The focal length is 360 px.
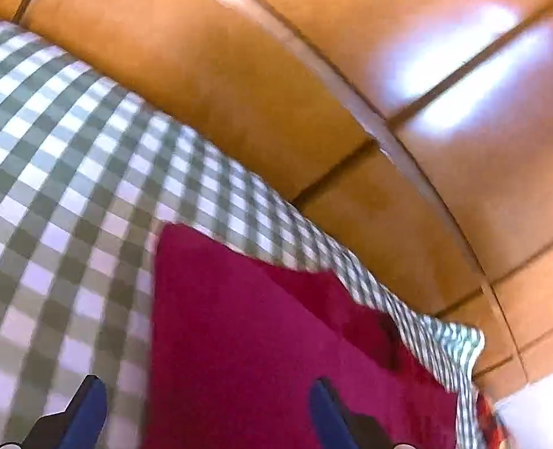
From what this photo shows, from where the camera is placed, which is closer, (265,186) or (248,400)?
(248,400)

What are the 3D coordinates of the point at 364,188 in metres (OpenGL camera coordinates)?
(0.112, 0.047, -0.448)

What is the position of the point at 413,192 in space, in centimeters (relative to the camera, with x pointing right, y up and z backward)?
(18.2, 4.7, -45.5)

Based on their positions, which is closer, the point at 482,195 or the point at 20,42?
the point at 20,42

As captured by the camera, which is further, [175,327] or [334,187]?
[334,187]

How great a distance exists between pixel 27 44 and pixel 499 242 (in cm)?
66.4

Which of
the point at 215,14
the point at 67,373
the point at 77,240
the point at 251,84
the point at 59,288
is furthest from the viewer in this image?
the point at 251,84

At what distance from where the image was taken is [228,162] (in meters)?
0.34

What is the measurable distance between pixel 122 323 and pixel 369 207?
372mm

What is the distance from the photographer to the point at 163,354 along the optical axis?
156 mm

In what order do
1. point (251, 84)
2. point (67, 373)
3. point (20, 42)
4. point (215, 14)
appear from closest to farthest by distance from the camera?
point (67, 373) < point (20, 42) < point (215, 14) < point (251, 84)

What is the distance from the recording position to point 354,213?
47.0 cm

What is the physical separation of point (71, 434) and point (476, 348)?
805mm

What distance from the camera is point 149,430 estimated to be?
0.429ft

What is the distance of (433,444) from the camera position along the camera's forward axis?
304 millimetres

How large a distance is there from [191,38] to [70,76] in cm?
12.7

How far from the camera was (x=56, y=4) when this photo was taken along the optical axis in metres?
0.27

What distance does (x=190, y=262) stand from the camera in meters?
0.19

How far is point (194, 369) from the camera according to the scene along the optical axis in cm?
15.8

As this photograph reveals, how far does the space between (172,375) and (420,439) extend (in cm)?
27.1

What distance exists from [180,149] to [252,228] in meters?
0.09

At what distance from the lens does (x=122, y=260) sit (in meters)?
0.18

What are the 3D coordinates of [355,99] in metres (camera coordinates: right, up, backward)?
(0.089, 0.137, -0.374)
